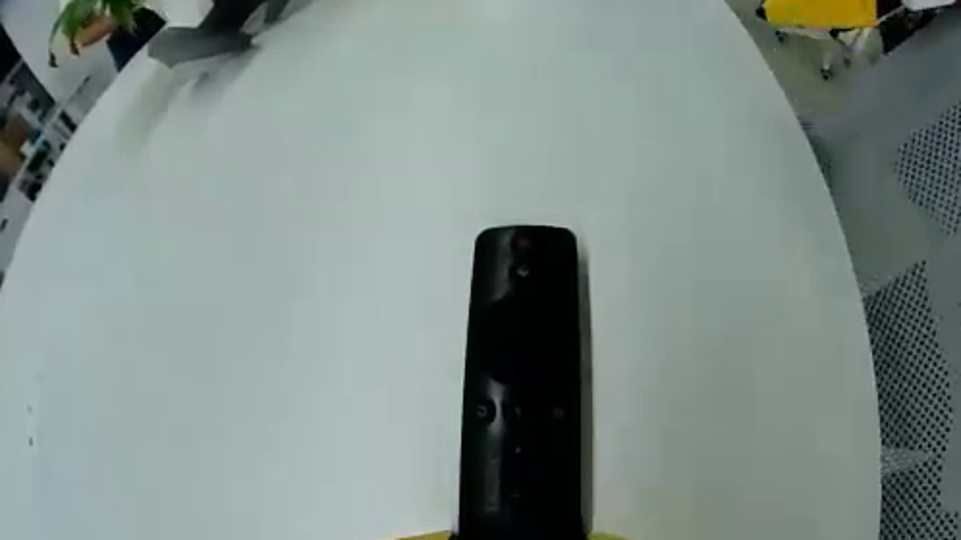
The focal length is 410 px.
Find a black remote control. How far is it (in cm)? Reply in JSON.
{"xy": [521, 531], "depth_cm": 10.8}
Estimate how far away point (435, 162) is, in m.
0.18
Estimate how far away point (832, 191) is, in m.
0.17
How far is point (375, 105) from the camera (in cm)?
20.0
